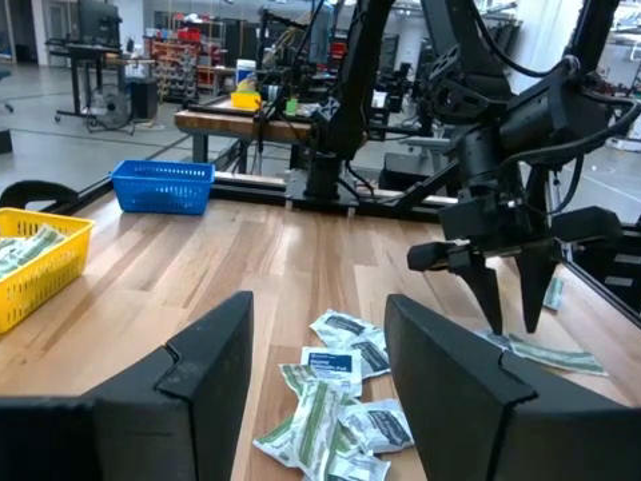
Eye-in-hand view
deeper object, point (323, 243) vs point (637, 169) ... Point (637, 169).
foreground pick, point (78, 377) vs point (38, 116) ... Point (78, 377).
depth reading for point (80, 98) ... 418.3 centimetres.
